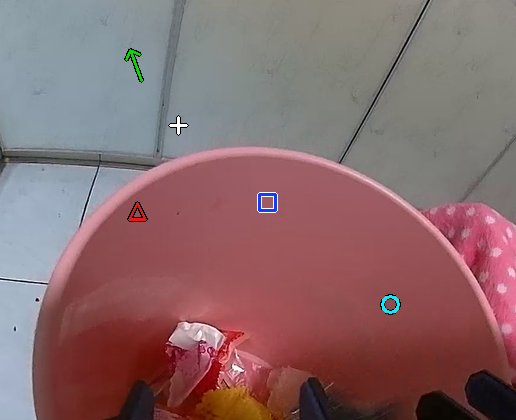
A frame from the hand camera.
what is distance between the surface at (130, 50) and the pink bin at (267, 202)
52.5 centimetres
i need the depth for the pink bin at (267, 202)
21.4 centimetres
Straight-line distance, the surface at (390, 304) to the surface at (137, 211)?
16.1 centimetres
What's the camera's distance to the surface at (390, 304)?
21.8 centimetres
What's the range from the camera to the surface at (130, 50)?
59.0 centimetres
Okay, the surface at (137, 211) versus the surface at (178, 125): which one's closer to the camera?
the surface at (137, 211)
